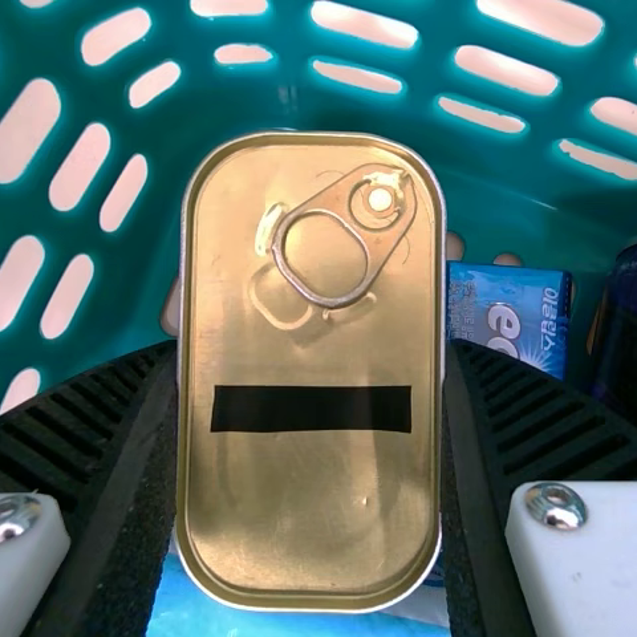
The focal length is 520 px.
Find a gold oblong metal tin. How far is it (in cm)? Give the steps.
Position in the image: (311, 511)
Endpoints: (179, 370), (443, 374)
Apparent size = sqrt((443 - 179)^2 + (374 - 370)^2) = 264 px
True size: about 5.8 cm
Distance from the camera = focal length * true size / apparent size = 520 * 5.8 / 264 = 11.4 cm
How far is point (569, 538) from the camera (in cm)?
6.2
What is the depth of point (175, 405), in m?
0.11
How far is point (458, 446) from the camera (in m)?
0.09
